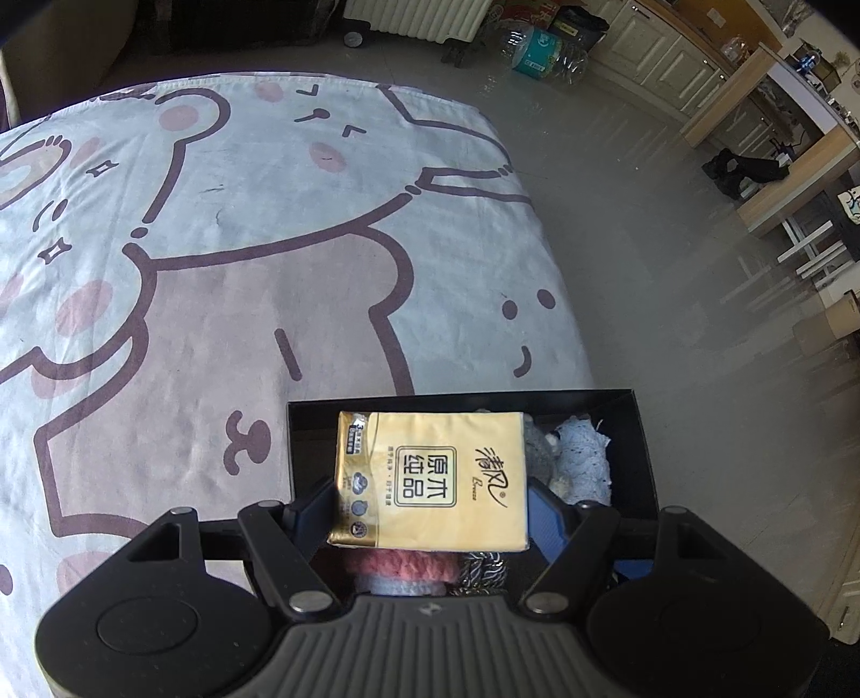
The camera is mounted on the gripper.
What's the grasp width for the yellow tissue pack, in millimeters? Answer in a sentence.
It measures about 68 millimetres.
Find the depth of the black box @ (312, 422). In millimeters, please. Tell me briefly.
Looks like 179 millimetres.
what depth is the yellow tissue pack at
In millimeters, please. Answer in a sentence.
The yellow tissue pack sits about 139 millimetres away.
